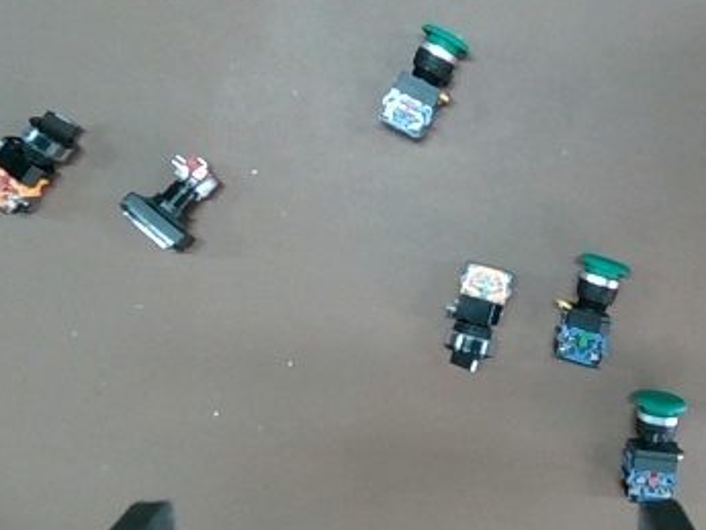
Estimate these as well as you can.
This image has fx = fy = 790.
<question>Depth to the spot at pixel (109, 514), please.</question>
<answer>629 millimetres</answer>
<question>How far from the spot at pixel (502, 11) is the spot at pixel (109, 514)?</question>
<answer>477 millimetres</answer>
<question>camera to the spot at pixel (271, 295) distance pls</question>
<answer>602 millimetres</answer>
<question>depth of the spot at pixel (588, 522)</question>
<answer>584 millimetres</answer>
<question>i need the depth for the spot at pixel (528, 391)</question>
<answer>583 millimetres</answer>
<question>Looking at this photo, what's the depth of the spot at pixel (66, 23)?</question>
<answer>607 millimetres</answer>
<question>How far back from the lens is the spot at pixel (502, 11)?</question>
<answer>566 millimetres</answer>
